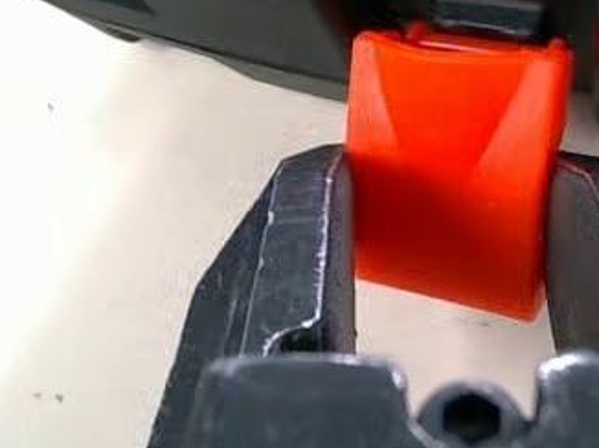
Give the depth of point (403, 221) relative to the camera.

10.3 cm

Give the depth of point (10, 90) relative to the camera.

18.3 cm

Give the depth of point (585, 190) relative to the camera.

8.6 cm

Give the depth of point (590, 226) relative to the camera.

8.1 cm

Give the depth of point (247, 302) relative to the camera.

7.0 cm

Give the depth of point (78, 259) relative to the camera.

16.3 cm

